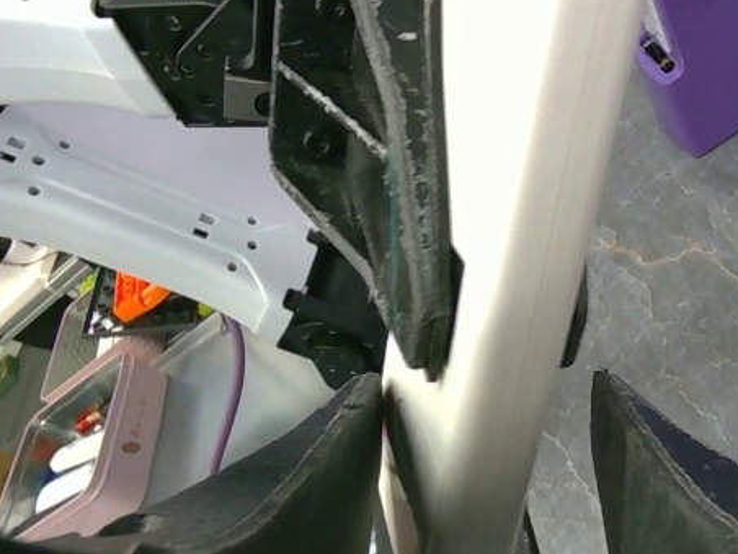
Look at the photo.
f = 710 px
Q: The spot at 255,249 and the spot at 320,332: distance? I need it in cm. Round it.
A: Somewhere around 6 centimetres.
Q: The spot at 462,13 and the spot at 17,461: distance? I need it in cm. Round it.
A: Somewhere around 91 centimetres.
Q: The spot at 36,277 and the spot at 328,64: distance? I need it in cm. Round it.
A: Somewhere around 126 centimetres.
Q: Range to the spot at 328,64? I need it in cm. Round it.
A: Its depth is about 15 centimetres.
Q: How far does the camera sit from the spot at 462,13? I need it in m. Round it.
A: About 0.11 metres from the camera.
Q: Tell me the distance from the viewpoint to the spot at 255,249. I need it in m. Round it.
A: It's roughly 0.43 metres from the lens.
